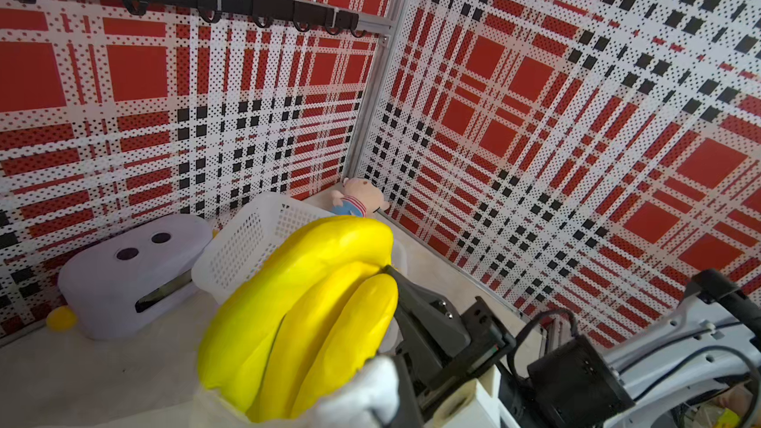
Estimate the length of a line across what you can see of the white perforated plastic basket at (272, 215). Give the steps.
Physical size: about 26.5 cm
Edge pixels: (195, 284), (301, 201)
Size in the image = sqrt((301 - 195)^2 + (284 - 201)^2) = 135 px
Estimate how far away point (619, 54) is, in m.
0.576
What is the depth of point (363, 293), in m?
0.198
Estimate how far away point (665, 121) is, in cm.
57.4
